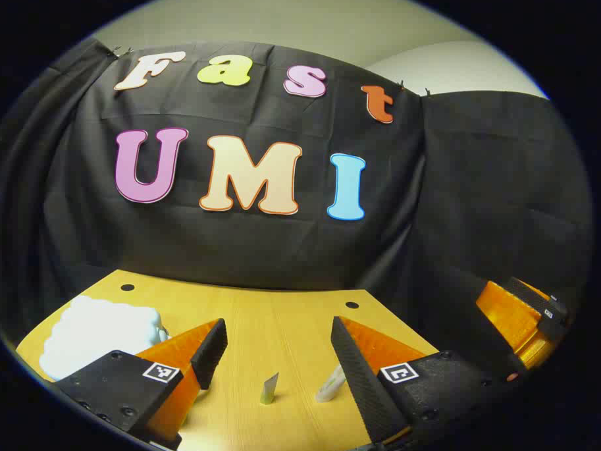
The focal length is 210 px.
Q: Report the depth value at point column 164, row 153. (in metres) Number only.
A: 0.579
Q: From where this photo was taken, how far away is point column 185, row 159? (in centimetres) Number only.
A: 61.4
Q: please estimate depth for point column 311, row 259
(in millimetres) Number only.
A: 818
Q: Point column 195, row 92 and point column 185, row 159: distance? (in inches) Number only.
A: 12.7
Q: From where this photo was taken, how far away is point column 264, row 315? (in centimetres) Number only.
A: 66.4
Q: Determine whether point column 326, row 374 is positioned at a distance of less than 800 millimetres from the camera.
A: Yes
